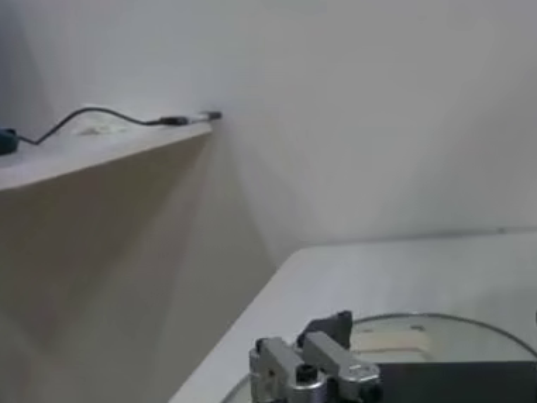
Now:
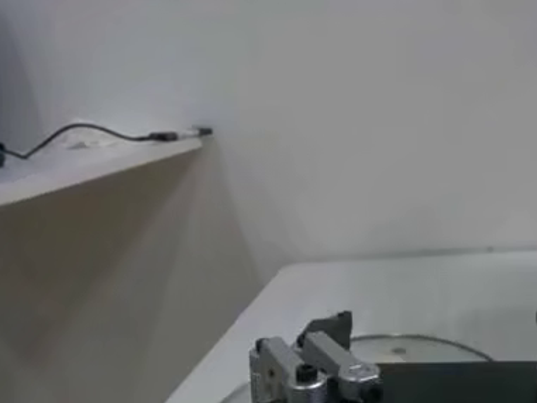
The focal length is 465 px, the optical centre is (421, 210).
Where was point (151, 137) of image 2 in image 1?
[161, 121]
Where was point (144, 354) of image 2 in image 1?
[158, 339]
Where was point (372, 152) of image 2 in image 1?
[382, 134]
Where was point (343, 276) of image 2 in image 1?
[355, 258]
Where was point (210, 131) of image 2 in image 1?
[220, 116]
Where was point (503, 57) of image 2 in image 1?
[514, 34]
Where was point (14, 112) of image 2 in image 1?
[24, 99]
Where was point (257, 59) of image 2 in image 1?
[265, 41]
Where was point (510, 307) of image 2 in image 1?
[525, 285]
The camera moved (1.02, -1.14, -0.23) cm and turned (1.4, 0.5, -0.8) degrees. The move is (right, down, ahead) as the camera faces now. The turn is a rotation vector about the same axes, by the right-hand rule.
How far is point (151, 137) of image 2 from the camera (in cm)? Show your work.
Match in image 1: (161, 121)
Lens distortion: small
Corrected for the turn = (161, 121) rotated by (-1.4, -0.5, 0.8) degrees = (158, 129)
Shift in y = 129 − 137 = -8 px, too small to triangulate
Depth by eye ≈ 63.9 cm
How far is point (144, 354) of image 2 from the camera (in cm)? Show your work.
Match in image 1: (158, 339)
Lens distortion: small
Corrected for the turn = (158, 339) rotated by (-1.4, -0.5, 0.8) degrees = (149, 348)
Shift in y = 348 − 354 = -6 px, too small to triangulate
Depth by eye ≈ 81.6 cm
